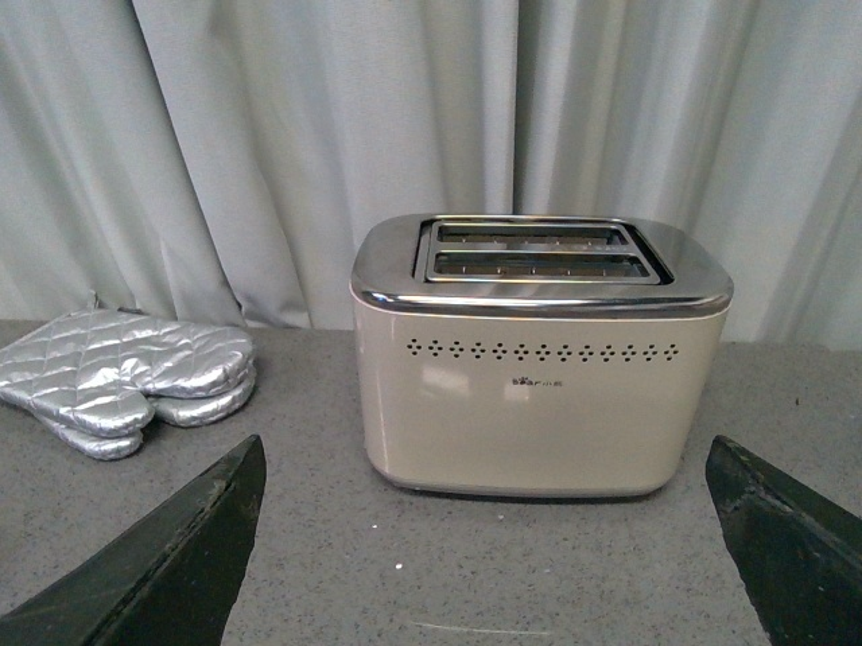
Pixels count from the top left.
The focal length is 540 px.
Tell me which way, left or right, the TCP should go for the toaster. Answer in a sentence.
To bring the tool in line with the toaster, nudge it right.
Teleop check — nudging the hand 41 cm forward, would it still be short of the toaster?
no
